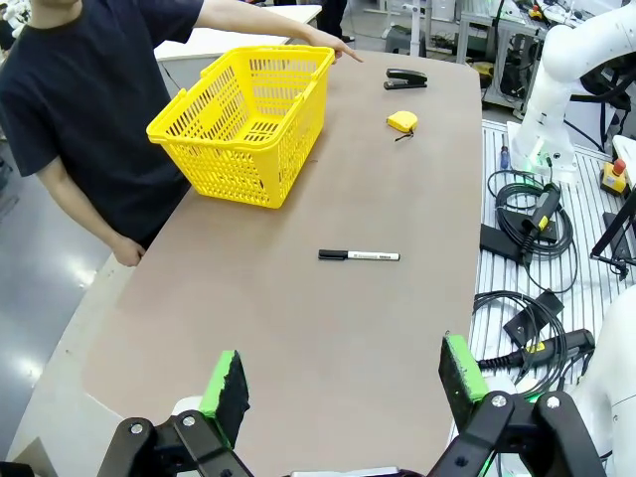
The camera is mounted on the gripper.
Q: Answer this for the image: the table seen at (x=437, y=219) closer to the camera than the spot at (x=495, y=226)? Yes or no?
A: Yes.
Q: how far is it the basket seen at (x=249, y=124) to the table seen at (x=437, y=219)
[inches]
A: Roughly 19.8 in.
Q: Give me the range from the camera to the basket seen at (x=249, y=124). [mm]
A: Roughly 845 mm.
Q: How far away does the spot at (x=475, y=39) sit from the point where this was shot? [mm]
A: Roughly 2408 mm.
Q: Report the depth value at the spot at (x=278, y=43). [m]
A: Roughly 1.212 m.
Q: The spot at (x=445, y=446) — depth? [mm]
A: Roughly 411 mm.
